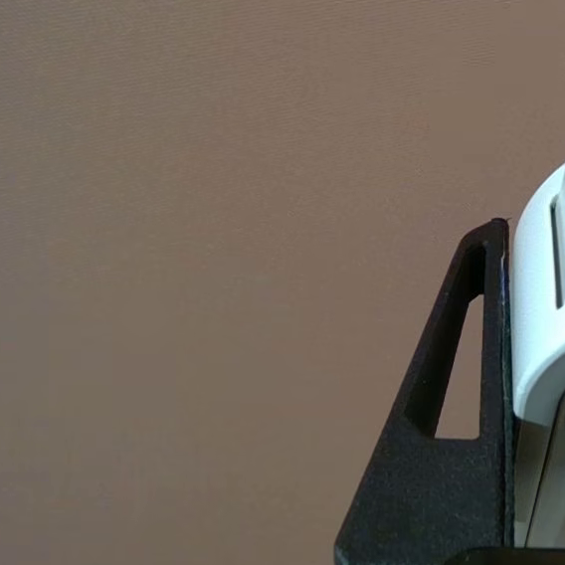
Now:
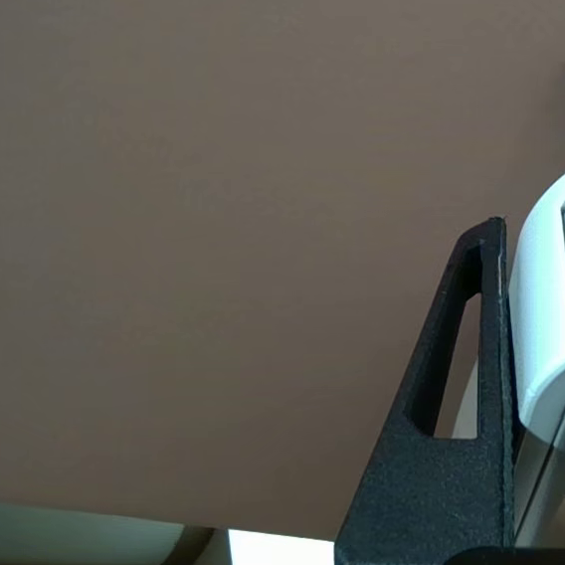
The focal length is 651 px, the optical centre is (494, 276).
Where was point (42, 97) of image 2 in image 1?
[210, 524]
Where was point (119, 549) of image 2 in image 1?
out of view
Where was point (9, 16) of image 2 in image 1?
[174, 473]
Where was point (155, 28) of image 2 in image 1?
[287, 444]
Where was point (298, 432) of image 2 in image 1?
out of view
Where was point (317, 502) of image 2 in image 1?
out of view
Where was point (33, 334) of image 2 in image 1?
out of view
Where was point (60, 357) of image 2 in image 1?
out of view
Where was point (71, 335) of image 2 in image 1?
out of view
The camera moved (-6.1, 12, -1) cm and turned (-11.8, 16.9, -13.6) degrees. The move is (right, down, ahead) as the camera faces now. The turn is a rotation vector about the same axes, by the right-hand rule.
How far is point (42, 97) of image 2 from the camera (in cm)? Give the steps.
In image 1: (210, 524)
Lens distortion: small
With the camera's turn undone = (210, 524) rotated by (11.8, -16.9, 13.6) degrees = (-83, 307)
Shift in y = 307 - 97 = 210 px
Pixels from centre = 307 - 276 = 31 px
Depth = (focal length * move down - pixels from centre * move ahead) / shift = (651 * 12 - 31 * (-1)) / 210 = (7812 - (-31)) / 210 = 7843 / 210 = 37.3 cm
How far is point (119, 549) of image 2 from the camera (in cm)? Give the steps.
In image 1: out of view, so can't triangulate
Depth by eye ≈ 135.2 cm
